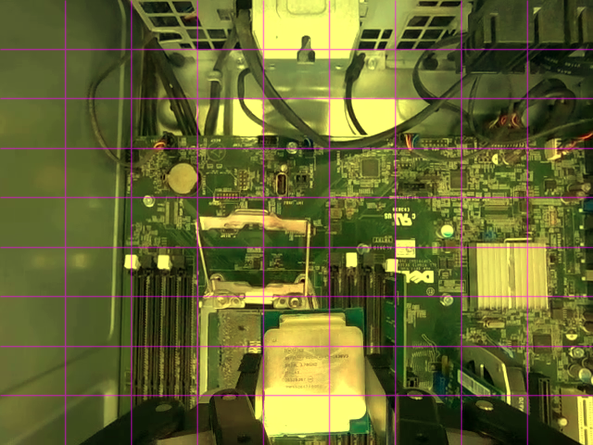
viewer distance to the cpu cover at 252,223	0.242 meters
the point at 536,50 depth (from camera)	0.176 meters
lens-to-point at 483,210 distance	0.239 meters
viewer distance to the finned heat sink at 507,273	0.224 meters
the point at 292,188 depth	0.242 meters
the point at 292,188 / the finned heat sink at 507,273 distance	0.144 meters
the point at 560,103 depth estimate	0.234 meters
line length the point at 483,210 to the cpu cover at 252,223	0.151 meters
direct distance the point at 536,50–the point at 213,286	0.217 meters
